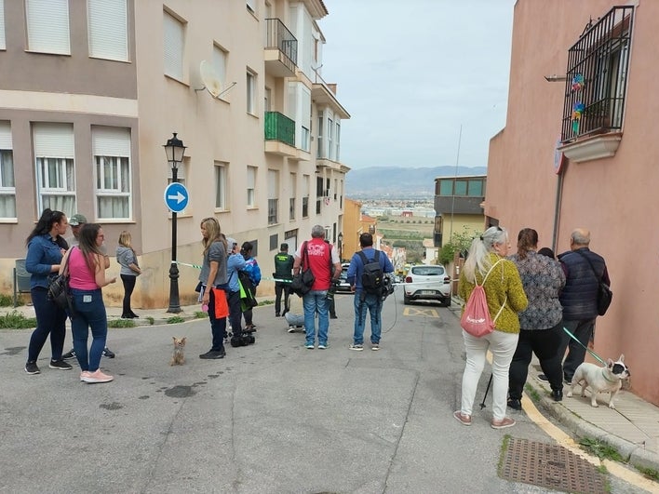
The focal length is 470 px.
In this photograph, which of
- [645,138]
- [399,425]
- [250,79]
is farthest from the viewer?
[250,79]

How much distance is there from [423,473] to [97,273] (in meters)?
3.79

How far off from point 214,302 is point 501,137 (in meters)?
11.4

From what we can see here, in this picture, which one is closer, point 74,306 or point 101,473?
point 101,473

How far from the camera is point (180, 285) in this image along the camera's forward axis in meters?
12.6

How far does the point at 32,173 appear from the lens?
32.4 feet

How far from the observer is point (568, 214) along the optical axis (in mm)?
8034

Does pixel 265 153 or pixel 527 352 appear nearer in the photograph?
pixel 527 352

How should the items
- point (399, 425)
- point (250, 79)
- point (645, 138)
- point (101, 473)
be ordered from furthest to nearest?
point (250, 79), point (645, 138), point (399, 425), point (101, 473)

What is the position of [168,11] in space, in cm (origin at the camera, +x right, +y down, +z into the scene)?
(-393, -573, 1144)

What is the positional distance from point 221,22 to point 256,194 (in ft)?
20.6

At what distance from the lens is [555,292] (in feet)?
14.9

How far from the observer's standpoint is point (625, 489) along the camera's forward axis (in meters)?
3.46

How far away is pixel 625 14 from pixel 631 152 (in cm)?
198

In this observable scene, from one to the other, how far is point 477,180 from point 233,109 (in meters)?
26.0

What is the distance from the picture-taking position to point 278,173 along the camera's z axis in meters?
20.9

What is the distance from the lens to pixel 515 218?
1211 cm

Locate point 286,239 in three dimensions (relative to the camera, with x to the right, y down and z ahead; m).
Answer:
(-2.06, -0.35, 22.44)

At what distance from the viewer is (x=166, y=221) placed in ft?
38.1

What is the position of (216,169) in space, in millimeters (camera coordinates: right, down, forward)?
(-3661, -2499, 15232)

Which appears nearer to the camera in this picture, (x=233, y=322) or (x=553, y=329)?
(x=553, y=329)

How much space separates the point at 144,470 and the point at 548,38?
10711 mm

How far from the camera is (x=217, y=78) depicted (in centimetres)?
1374
